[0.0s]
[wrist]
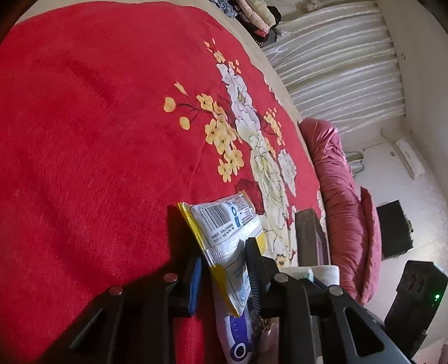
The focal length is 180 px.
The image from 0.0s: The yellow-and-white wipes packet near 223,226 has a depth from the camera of 11.4cm.
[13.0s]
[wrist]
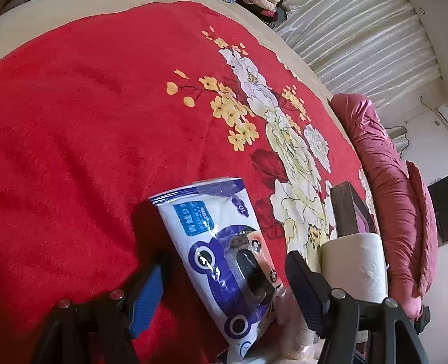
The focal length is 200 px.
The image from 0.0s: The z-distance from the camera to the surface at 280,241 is 23.6cm.
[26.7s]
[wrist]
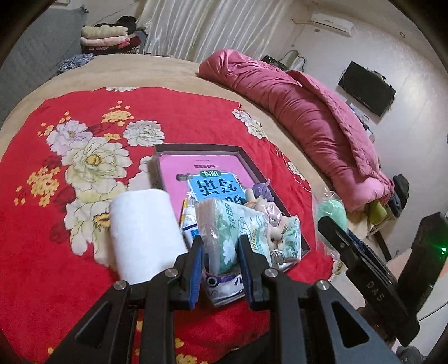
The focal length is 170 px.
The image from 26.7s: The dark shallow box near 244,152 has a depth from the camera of 42.7cm.
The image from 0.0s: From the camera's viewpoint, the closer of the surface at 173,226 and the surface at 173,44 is the surface at 173,226.
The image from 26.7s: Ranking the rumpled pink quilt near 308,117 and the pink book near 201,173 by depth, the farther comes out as the rumpled pink quilt.
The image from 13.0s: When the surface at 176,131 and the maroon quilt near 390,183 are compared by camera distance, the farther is the maroon quilt near 390,183.
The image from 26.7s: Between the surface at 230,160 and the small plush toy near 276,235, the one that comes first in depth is the small plush toy near 276,235.
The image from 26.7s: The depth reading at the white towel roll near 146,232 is 16.7cm.
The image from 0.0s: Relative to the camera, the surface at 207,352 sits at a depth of 8.0cm.
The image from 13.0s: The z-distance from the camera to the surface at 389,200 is 71.6cm.
